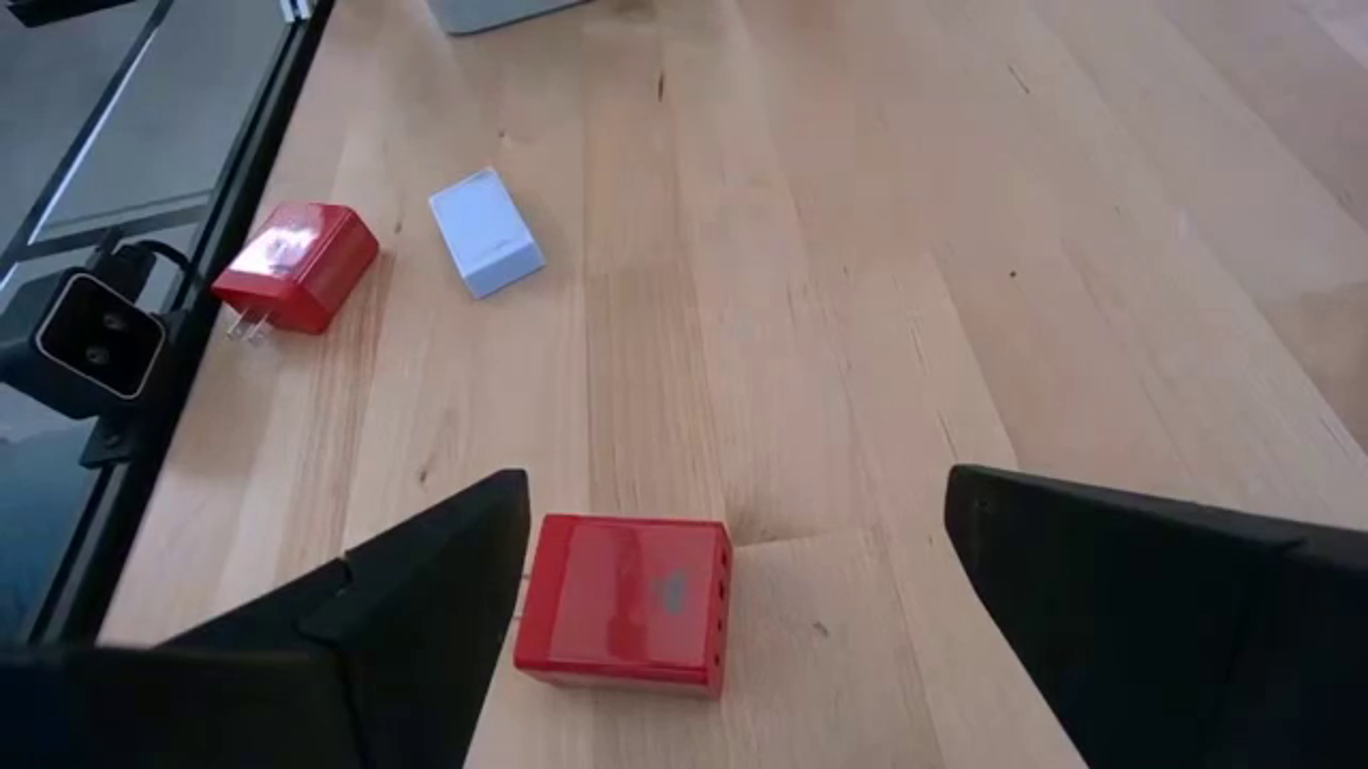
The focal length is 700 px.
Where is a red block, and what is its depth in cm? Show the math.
Location: (625, 603)
Edges: (616, 684), (631, 518)
Span in the image = sqrt((631 - 616)**2 + (684 - 518)**2) = 167 px
Actual span ~ 4.5 cm
Depth = focal length * actual span / span in the image = 700 * 4.5 / 167 = 18.9 cm
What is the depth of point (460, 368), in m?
0.29
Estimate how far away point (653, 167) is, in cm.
33.2
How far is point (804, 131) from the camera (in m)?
0.33
